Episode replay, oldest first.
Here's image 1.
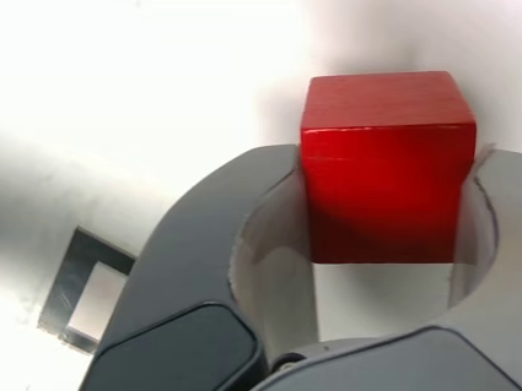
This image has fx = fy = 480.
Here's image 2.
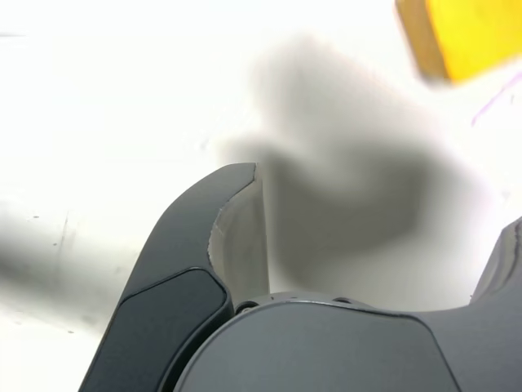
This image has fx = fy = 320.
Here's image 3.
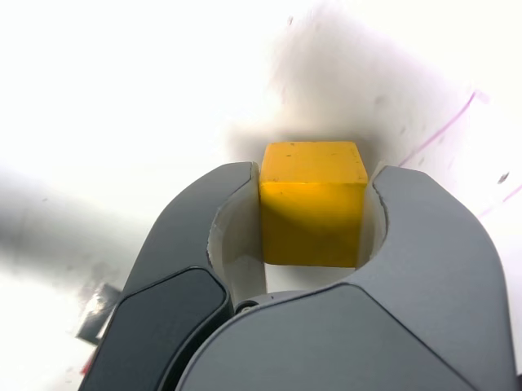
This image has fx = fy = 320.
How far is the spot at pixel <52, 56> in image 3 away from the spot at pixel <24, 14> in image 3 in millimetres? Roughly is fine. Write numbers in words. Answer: twenty-two millimetres
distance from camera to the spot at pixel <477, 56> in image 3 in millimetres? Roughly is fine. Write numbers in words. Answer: one hundred fifty-three millimetres
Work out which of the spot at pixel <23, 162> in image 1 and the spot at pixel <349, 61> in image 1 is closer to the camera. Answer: the spot at pixel <349, 61> in image 1
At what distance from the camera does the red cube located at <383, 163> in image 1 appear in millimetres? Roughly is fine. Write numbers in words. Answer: one hundred seven millimetres
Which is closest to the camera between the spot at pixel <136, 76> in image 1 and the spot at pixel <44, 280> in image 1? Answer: the spot at pixel <136, 76> in image 1
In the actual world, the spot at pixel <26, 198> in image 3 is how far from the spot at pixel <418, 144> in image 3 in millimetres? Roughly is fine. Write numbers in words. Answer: two hundred seventy-eight millimetres
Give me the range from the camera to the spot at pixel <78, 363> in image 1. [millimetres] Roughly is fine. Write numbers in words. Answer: three hundred forty-seven millimetres
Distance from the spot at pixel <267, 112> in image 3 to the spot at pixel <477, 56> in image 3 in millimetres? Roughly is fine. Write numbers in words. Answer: one hundred seven millimetres
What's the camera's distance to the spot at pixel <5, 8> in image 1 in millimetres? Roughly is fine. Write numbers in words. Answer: two hundred twelve millimetres
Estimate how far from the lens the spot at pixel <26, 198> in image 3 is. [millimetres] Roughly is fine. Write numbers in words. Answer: two hundred forty-three millimetres
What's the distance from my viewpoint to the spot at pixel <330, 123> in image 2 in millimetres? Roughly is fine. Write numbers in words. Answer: one hundred eighty-two millimetres
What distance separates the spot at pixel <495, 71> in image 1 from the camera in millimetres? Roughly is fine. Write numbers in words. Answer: one hundred eighty-one millimetres
